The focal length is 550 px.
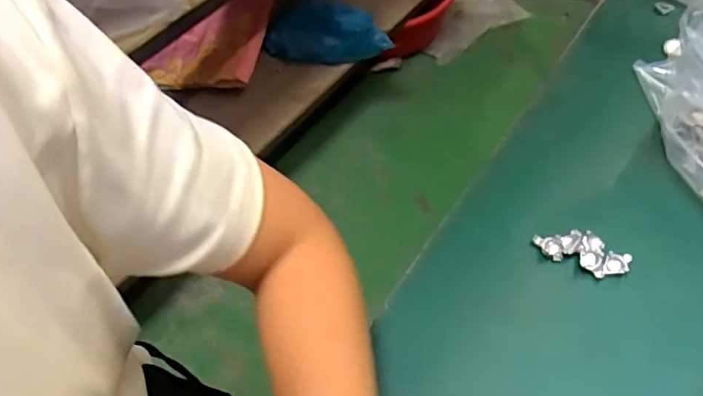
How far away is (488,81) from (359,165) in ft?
1.44

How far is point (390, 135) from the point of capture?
1.47 metres

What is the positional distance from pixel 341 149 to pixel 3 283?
1.29 metres

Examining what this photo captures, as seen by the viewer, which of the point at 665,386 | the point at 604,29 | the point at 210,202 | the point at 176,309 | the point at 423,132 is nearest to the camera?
the point at 210,202

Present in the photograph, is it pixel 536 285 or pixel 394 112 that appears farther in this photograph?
pixel 394 112

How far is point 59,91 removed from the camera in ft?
0.71

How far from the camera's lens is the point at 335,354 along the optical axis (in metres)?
0.32

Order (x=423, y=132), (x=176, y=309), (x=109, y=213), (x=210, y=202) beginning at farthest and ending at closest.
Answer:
1. (x=423, y=132)
2. (x=176, y=309)
3. (x=210, y=202)
4. (x=109, y=213)

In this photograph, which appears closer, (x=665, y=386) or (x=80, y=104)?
(x=80, y=104)

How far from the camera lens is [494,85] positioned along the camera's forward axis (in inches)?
60.03

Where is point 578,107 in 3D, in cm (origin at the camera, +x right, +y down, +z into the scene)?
(20.5, -8.2, 49.8)

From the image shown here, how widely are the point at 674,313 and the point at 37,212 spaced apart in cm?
40.9

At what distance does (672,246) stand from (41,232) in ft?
1.43

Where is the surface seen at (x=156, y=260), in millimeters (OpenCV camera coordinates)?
(-101, 32, 285)

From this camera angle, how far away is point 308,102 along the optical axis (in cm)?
126.0

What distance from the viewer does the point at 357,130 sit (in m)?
1.50

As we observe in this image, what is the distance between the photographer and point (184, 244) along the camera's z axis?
28.4cm

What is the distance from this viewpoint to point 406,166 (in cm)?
144.0

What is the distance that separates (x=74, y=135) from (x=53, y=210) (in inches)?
1.25

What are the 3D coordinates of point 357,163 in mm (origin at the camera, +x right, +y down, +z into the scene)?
(16, -91, 1463)

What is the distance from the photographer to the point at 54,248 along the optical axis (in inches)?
8.82

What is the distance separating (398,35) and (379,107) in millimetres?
237

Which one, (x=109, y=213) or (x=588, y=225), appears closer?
(x=109, y=213)
